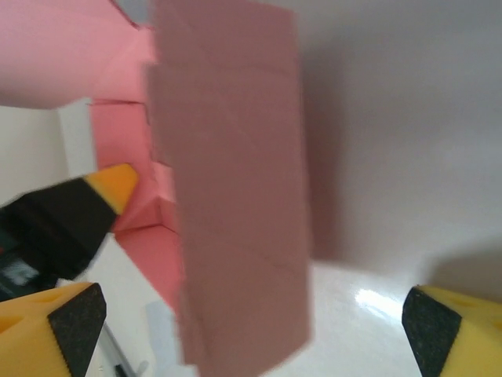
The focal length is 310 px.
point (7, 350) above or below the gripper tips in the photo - below
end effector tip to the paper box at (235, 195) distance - 3.5 cm
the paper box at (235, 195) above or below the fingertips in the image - above
